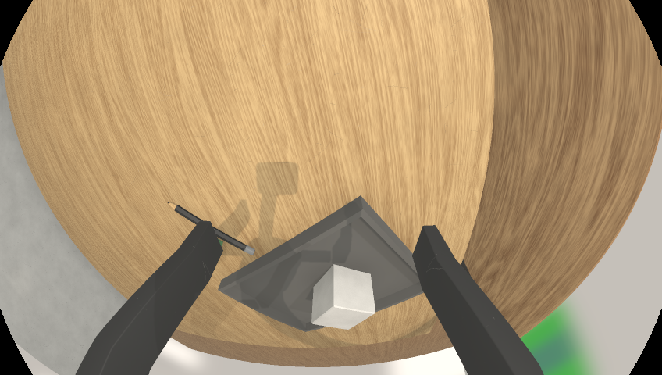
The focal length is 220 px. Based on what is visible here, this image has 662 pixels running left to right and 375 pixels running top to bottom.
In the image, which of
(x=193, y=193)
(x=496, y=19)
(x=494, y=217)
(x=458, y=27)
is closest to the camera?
(x=458, y=27)

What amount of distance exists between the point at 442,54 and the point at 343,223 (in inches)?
6.87

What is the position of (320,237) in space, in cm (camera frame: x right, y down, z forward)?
(-1.1, 5.1, 21.7)

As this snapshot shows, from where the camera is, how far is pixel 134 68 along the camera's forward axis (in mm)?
132

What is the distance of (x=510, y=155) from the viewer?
0.336 metres

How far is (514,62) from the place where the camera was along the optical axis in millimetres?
245

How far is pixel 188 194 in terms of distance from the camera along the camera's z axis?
216mm

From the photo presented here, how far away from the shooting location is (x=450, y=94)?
0.514 feet

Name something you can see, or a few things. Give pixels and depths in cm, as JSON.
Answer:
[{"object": "tray", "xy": [308, 266], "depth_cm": 27.5}, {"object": "block", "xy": [343, 298], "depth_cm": 23.2}, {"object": "pencil", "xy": [218, 231], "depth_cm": 23.9}]

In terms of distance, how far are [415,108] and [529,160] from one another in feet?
1.022

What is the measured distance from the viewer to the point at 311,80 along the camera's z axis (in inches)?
6.08

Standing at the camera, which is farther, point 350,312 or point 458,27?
point 350,312

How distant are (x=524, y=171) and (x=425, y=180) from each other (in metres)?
0.288

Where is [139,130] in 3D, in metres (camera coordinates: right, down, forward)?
(-0.209, -0.063, 0.169)

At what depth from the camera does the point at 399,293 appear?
313 millimetres

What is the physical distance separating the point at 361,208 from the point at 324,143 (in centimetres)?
6.7

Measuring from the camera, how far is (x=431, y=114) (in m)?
0.167

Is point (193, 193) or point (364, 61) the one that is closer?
point (364, 61)
